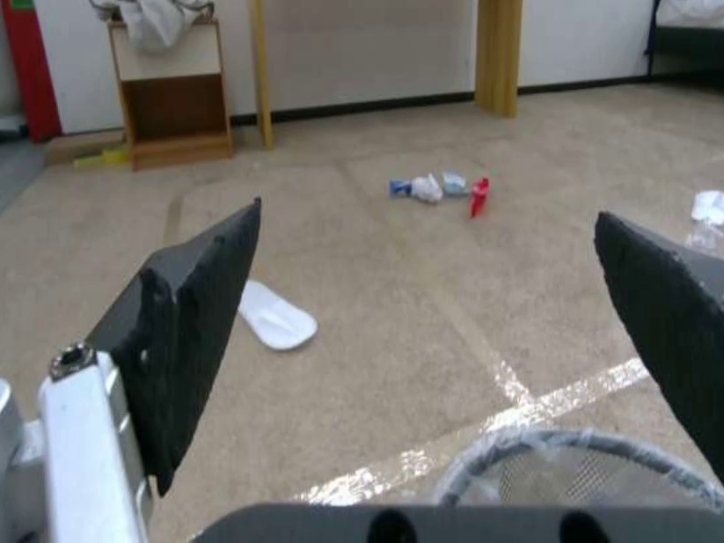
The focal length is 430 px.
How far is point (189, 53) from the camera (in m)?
1.67
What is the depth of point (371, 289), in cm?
100.7
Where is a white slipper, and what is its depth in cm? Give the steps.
Location: (277, 321)
Endpoints: (260, 339), (285, 300)
Span in the image = √((285 − 260)² + (339 − 300)²) = 46 px
Physical span ≈ 10.0 cm
Depth = focal length × physical span ÷ span in the image = 430 × 10.0 ÷ 46 = 93.5 cm
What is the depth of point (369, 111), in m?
2.56
